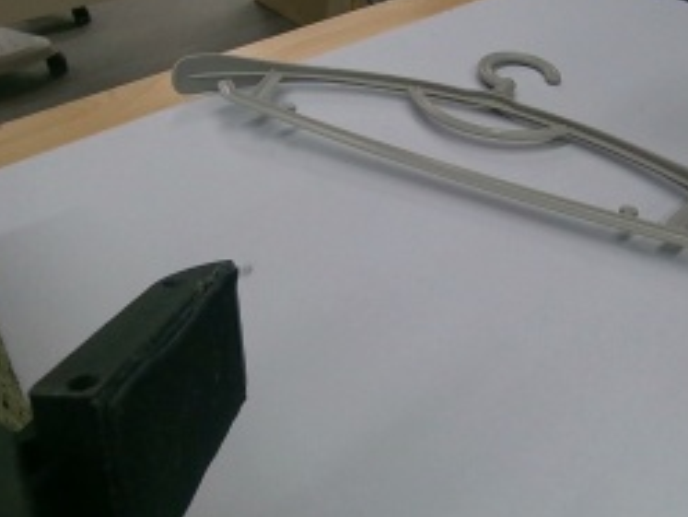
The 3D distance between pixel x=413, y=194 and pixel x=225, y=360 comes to 27.7 centimetres.
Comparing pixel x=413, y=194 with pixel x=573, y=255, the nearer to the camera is pixel x=573, y=255.
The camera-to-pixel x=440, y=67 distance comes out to 46.9 centimetres.
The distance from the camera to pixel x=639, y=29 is 50.2 centimetres.
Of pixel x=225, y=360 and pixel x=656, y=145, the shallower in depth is pixel x=225, y=360.
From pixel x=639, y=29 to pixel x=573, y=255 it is 31.3 centimetres.
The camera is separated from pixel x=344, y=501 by 22.9 centimetres.
